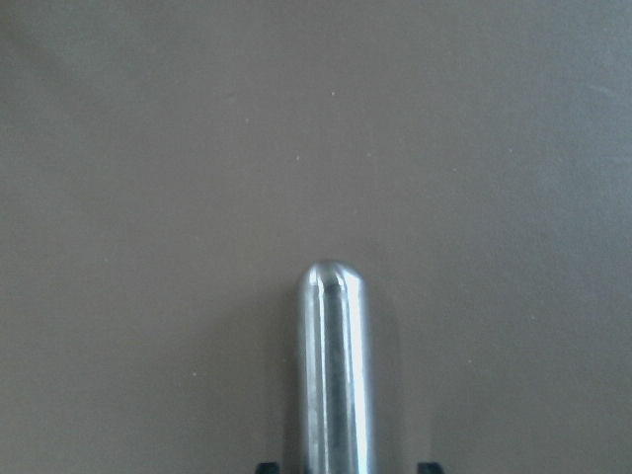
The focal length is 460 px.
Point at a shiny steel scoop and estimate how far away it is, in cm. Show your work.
Position in the image: (334, 351)
Edge pixels: (299, 369), (369, 366)
Size in pixels = √((369 - 299)² + (369 - 366)²) = 70 px
True size ≈ 2.3 cm
Distance from the camera = focal length · true size / size in pixels = 460 · 2.3 / 70 = 15.1 cm
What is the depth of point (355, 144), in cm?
17.3
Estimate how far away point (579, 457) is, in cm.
16.1
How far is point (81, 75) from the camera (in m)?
0.174
